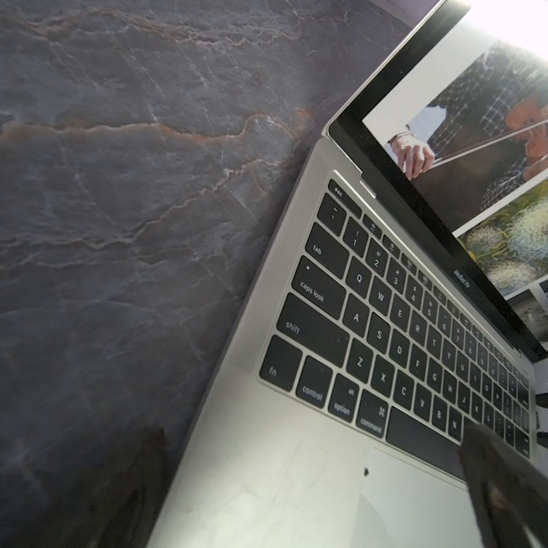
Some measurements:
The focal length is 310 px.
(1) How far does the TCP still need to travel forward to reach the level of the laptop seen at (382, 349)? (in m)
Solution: Around 0.068 m
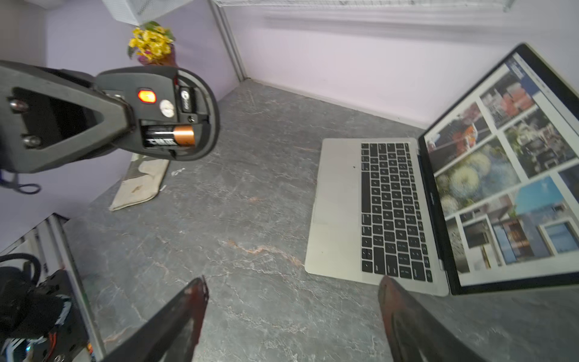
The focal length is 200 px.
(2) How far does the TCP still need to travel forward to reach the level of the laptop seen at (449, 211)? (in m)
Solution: Around 0.214 m
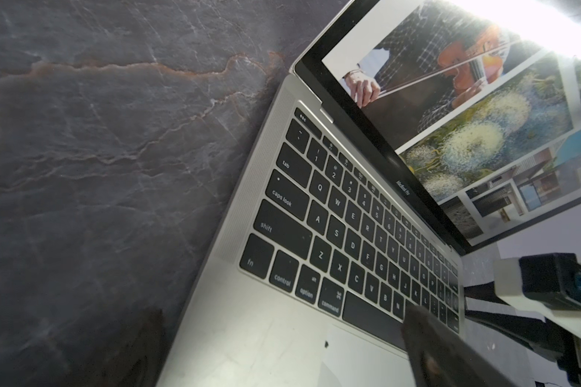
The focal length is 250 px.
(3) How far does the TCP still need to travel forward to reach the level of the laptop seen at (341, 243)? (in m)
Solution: Around 0.070 m
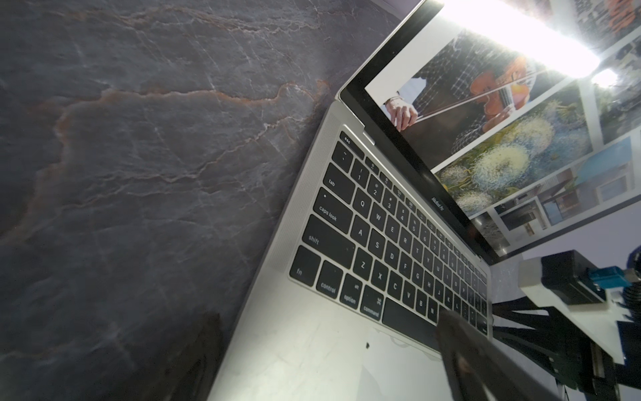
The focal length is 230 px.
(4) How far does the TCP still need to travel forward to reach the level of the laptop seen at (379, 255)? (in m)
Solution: Around 0.068 m
